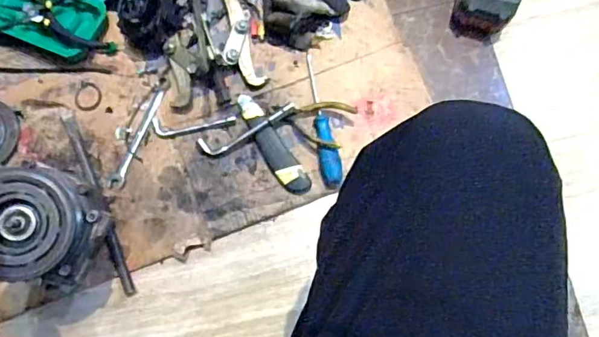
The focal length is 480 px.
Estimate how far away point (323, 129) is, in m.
0.674
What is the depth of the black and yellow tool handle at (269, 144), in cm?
68.1
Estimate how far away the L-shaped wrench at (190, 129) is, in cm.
68.9
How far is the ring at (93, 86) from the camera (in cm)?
72.2
